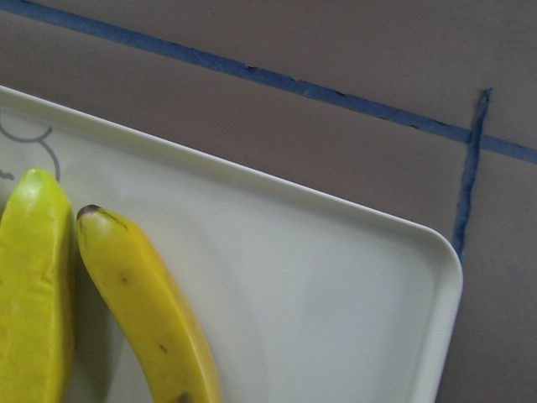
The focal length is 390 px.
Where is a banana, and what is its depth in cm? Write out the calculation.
Location: (149, 308)
Edges: (117, 321), (179, 290)
Span in pixels = sqrt((179 - 117)**2 + (321 - 290)**2) = 69 px
True span ~ 3.3 cm
Distance from the camera = focal length * true span / span in pixels = 390 * 3.3 / 69 = 18.7 cm
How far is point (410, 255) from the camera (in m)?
0.250
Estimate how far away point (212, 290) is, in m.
0.228
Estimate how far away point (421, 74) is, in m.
0.268
